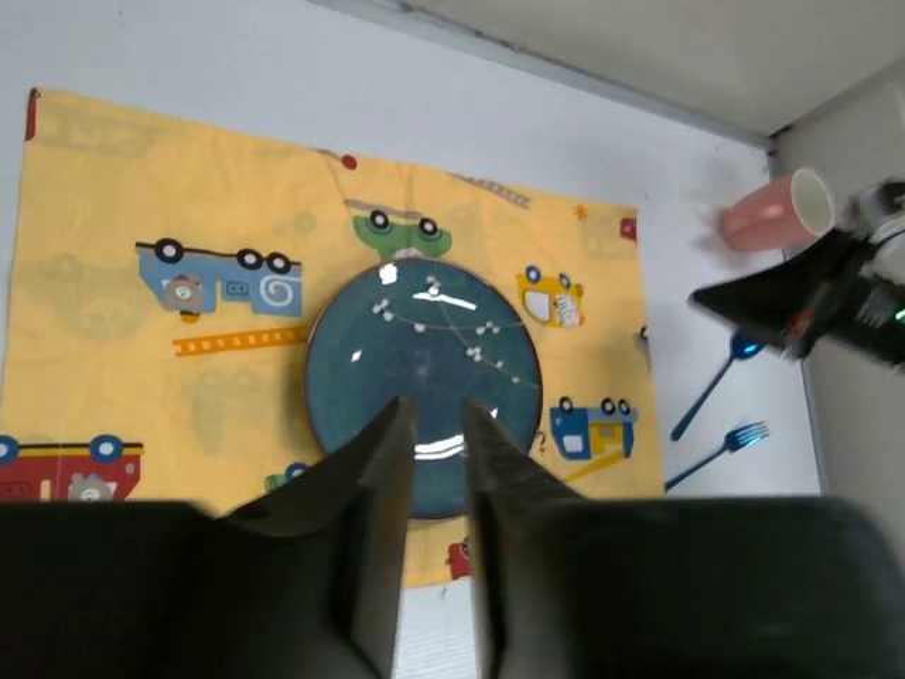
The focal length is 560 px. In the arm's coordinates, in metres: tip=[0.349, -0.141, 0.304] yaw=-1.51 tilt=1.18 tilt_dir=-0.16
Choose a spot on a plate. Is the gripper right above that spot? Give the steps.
Plate: pixel (416, 328)
Spot straight below the gripper: (263, 456)
Error right in the image ≈ 0.115 m
Error up in the image ≈ 0.108 m
Image right, in the arm's axes = (cos(yaw), sin(yaw)) = (cos(-1.51), sin(-1.51)) = (0.061, -0.998)
Image up, in the arm's axes = (-sin(yaw), cos(yaw)) = (0.998, 0.061)
Move = error right * image right + error up * image up = 0.115 * (0.061, -0.998) + 0.108 * (0.998, 0.061) = (0.115, -0.108) m
New position = tip + move = (0.349, -0.141) + (0.115, -0.108) = (0.464, -0.249) m
Length of the move = sqrt(0.115^2 + (-0.108)^2) = 0.158 m
Lined up (within 0.02 m)? 0.158 >= 0.02, so no
